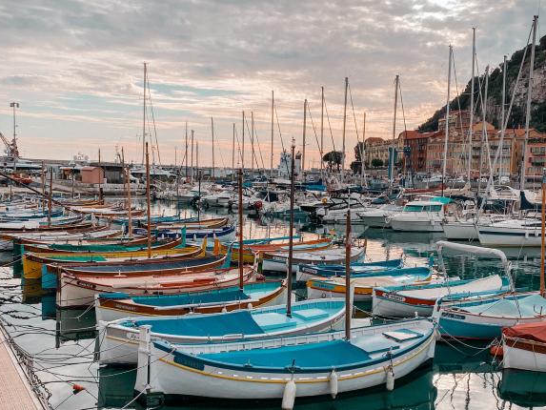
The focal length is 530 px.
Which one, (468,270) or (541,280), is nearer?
(541,280)

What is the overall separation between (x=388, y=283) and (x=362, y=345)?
9.75m

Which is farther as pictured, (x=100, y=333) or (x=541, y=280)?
(x=541, y=280)

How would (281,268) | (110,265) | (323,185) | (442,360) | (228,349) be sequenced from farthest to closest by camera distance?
(323,185), (281,268), (110,265), (442,360), (228,349)

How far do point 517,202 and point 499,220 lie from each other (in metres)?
7.28

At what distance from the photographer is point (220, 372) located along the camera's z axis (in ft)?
45.0

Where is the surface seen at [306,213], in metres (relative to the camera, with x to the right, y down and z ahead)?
(4.54, 1.11, 71.94)

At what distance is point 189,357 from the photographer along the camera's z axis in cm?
1355

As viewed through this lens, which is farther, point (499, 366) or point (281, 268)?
point (281, 268)

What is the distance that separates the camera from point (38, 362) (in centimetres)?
1707

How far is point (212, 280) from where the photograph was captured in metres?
23.8

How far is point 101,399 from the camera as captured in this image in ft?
48.4

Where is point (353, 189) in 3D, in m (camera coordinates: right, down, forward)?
(11.09, -2.17, 73.15)

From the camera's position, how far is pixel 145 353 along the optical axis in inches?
533

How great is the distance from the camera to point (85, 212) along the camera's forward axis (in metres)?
53.2

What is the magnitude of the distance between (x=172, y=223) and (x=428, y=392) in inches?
1397

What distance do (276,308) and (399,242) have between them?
102 ft

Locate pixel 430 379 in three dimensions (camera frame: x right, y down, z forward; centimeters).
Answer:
(498, 554, 1669)

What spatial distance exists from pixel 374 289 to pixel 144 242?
17.8 m

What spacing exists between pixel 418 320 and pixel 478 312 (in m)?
3.05

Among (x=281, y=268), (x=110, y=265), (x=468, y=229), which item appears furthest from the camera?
(x=468, y=229)

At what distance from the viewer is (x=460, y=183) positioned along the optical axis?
73.4 metres

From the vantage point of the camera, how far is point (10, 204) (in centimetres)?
6106
